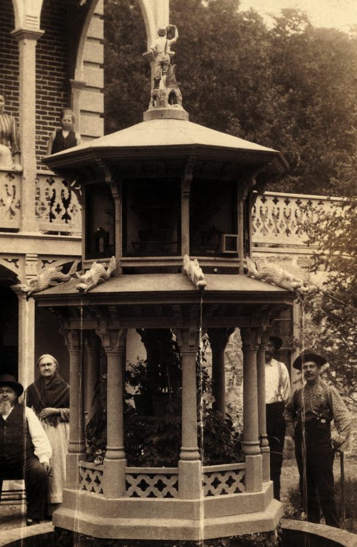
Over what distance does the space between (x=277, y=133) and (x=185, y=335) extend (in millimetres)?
17508

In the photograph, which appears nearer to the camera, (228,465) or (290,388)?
(228,465)

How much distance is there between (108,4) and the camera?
25.4m

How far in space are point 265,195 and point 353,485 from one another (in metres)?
4.65

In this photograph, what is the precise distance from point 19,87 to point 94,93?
12.2 ft

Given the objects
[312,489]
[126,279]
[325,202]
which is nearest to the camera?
[126,279]

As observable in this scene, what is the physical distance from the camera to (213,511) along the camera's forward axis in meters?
6.46

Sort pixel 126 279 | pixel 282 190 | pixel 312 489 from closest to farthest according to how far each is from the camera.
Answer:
1. pixel 126 279
2. pixel 312 489
3. pixel 282 190

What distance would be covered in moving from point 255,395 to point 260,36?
18.6m

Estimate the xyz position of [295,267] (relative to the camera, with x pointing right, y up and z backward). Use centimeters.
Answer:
(183, 9, -1471)

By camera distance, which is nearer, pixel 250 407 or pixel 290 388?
pixel 250 407

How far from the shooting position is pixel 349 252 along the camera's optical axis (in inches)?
482

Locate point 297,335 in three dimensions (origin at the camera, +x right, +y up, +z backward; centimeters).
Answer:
(188, -99, -1496)

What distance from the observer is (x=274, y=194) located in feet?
47.1

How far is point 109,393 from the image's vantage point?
21.6 ft

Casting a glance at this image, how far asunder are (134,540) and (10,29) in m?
11.1

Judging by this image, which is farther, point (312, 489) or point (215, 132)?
point (312, 489)

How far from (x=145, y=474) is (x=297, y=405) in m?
2.96

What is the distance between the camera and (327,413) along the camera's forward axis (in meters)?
9.15

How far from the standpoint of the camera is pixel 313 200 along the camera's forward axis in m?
14.9

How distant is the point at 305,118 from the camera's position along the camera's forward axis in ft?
77.3

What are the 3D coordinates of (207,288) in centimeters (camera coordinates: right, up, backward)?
(19, -10, -633)

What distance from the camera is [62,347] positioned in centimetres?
1545
